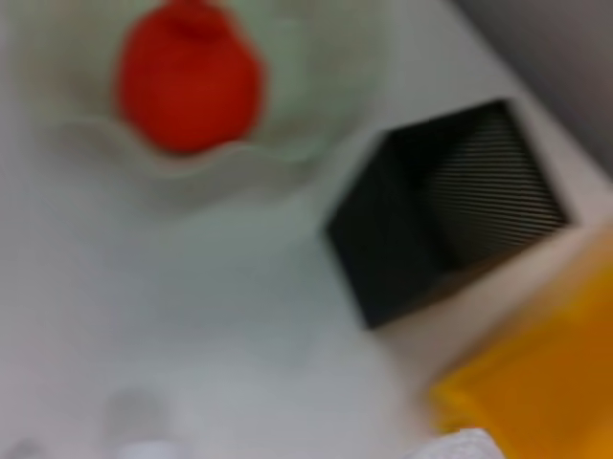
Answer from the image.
Input: closest to cam between pixel 236,43 and pixel 393,67?
Output: pixel 236,43
Input: Give me the depth of pixel 556,387.
Output: 0.352 meters
Input: Pixel 120,346 and pixel 580,51: how much farther off is the second one?
Output: 0.114 meters
Input: Estimate the camera's range to pixel 293,404.
Output: 0.316 meters
Input: Please compute the straight-line distance between pixel 556,387 and pixel 120,346.
Output: 0.254 meters
Input: How far off is pixel 77,289 from whoever took this picture?
Output: 0.314 meters
